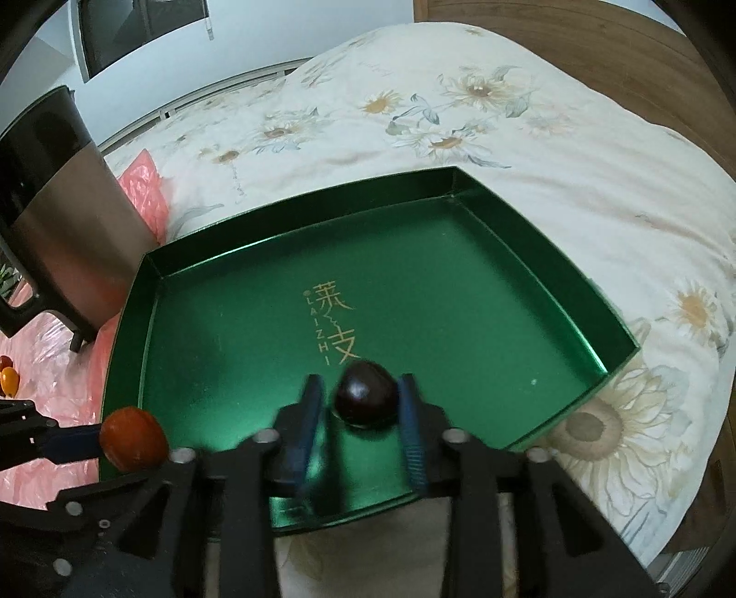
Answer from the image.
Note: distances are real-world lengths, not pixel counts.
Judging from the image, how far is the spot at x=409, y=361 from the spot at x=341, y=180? ~20.4 cm
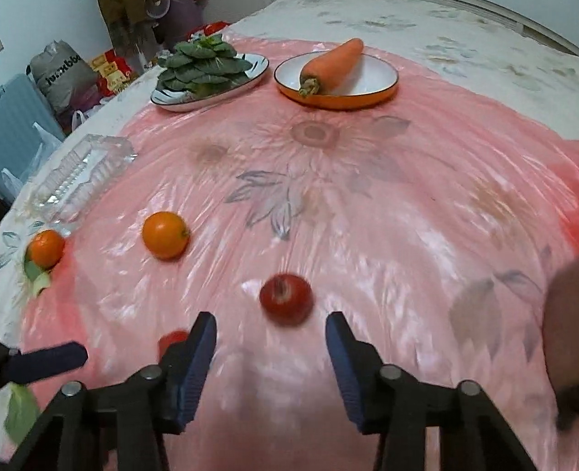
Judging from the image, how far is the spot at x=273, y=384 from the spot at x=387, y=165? ~20.0 cm
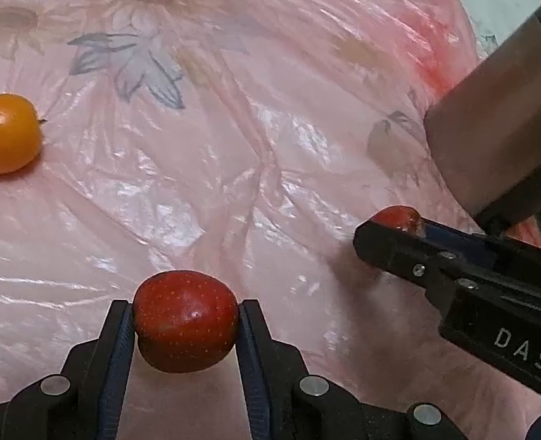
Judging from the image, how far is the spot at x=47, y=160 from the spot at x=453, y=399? ~25.2 cm
